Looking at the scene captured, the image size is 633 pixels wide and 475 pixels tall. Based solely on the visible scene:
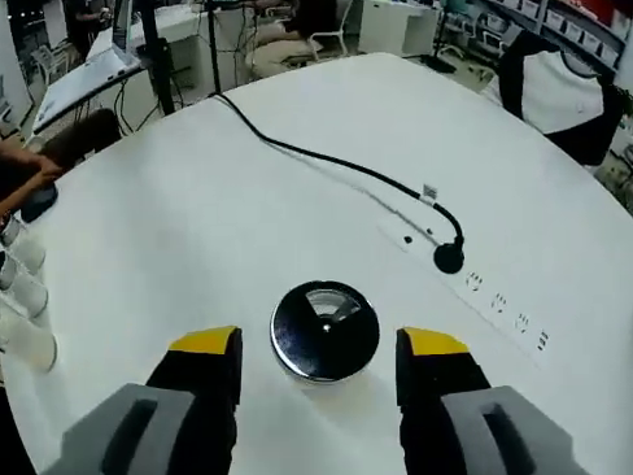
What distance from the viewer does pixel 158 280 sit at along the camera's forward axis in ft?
0.910

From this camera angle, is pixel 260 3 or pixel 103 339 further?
pixel 260 3

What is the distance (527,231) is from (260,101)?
59.9 centimetres

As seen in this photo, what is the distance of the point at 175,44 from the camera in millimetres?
1544

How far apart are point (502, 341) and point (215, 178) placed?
45.7 cm

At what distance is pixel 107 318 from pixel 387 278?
1.101ft

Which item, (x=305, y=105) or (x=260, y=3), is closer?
(x=305, y=105)

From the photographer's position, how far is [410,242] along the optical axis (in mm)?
347

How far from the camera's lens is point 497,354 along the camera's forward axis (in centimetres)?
25.7

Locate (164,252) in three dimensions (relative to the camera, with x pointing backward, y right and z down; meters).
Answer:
(-0.300, -0.187, 0.022)

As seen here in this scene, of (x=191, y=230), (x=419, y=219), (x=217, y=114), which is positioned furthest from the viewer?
(x=217, y=114)

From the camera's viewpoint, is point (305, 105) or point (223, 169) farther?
point (305, 105)

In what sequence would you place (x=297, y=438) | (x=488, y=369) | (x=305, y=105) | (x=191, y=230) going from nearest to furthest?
(x=297, y=438) < (x=488, y=369) < (x=191, y=230) < (x=305, y=105)

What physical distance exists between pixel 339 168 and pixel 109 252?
36.5 centimetres

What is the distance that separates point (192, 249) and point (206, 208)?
6.8 cm

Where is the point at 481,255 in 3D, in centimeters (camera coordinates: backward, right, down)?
(-34.5, 23.9, 3.1)

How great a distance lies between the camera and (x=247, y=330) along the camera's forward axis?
262 mm

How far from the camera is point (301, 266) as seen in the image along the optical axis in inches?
12.32

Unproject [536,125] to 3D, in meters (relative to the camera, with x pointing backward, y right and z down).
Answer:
(-0.592, 0.692, -0.327)

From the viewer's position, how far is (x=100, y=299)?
0.815 ft

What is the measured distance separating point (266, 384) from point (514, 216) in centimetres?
47.3

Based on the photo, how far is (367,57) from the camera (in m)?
0.833

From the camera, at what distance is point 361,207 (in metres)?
0.377
